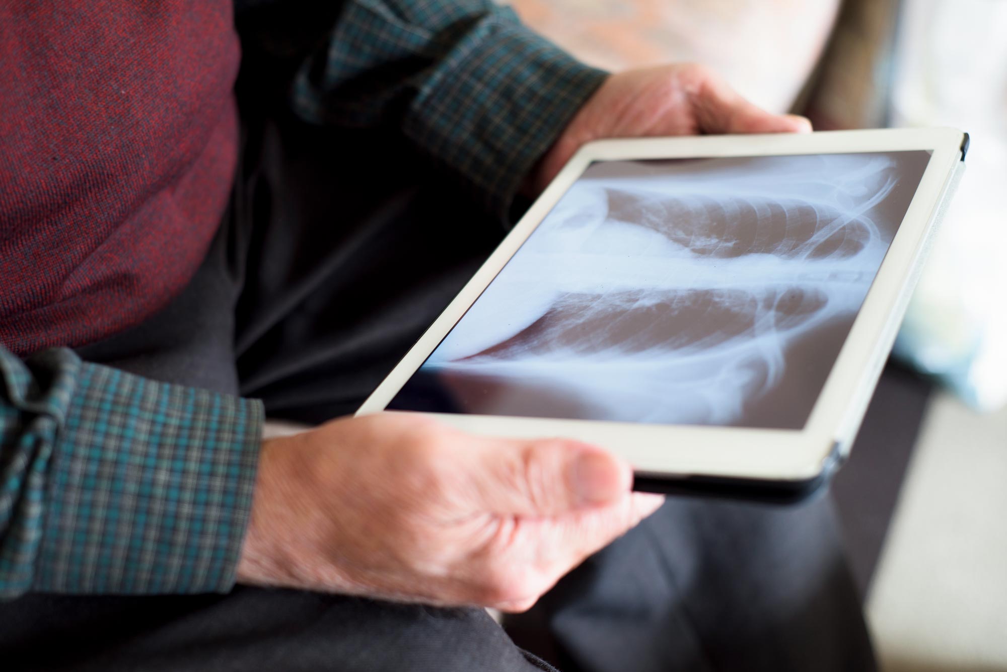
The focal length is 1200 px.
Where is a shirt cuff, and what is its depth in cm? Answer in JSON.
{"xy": [147, 488], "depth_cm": 50.3}
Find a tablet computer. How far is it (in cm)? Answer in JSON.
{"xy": [695, 305], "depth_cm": 54.0}
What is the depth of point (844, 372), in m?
0.479
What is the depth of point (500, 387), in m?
0.521
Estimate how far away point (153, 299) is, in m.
0.637
